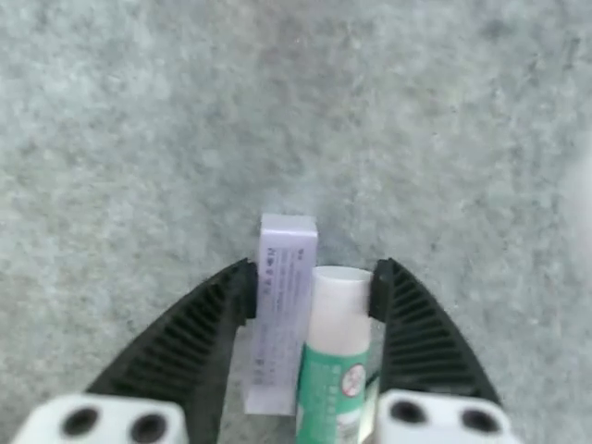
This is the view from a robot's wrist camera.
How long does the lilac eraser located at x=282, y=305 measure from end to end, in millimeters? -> About 62 millimeters.
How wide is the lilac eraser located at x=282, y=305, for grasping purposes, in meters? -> Roughly 0.015 meters.
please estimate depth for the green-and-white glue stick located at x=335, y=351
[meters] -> Depth: 0.120 meters.
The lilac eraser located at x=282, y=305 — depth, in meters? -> 0.119 meters.
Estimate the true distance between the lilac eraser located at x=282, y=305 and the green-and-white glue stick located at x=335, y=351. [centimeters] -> Just about 2.0 centimeters.
